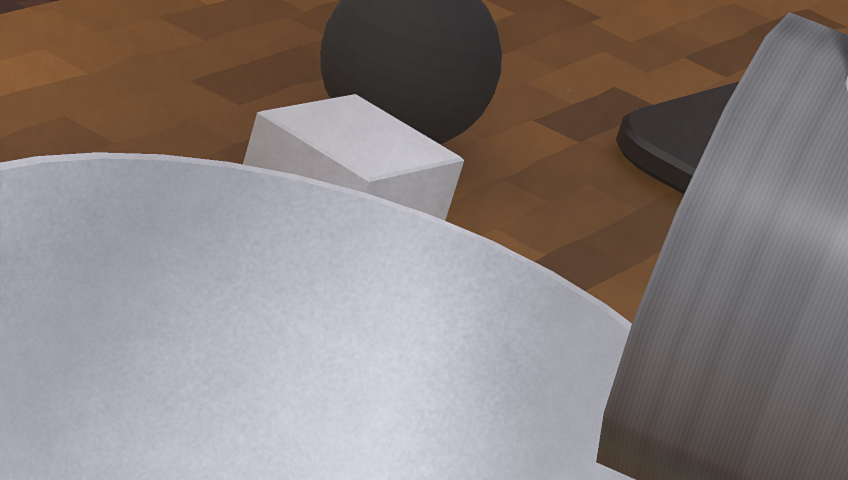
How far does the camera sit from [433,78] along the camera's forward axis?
2.405ft

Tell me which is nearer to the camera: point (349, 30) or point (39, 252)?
point (39, 252)

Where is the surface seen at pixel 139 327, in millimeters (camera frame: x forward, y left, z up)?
(558, 65, -20)

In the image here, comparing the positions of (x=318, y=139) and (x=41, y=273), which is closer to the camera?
(x=41, y=273)

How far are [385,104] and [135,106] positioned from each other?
0.249 feet

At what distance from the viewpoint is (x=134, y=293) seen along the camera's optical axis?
0.558 meters

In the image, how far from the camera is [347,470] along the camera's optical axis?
0.558 metres

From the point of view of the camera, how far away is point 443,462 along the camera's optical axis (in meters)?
0.557

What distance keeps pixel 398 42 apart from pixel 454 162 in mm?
122

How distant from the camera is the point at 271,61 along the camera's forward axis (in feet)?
2.634

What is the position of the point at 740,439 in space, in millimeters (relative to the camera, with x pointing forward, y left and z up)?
(271, -35, -22)

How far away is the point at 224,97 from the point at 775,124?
0.506 metres

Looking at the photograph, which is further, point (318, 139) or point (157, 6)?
point (157, 6)

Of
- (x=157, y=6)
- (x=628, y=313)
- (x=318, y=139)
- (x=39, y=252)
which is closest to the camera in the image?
(x=39, y=252)

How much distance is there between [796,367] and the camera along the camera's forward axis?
26.4 centimetres

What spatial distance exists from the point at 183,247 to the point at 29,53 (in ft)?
0.684

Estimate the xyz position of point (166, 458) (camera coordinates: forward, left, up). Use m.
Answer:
(0.548, 0.058, -0.049)

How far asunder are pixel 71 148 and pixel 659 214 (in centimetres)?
19.5

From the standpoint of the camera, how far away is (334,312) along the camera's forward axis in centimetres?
57.2

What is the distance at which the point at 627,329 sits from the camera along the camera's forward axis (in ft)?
1.787

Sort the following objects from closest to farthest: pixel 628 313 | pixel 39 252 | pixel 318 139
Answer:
pixel 39 252
pixel 318 139
pixel 628 313

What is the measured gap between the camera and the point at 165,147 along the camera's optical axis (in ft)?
2.352

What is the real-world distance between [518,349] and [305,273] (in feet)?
0.175
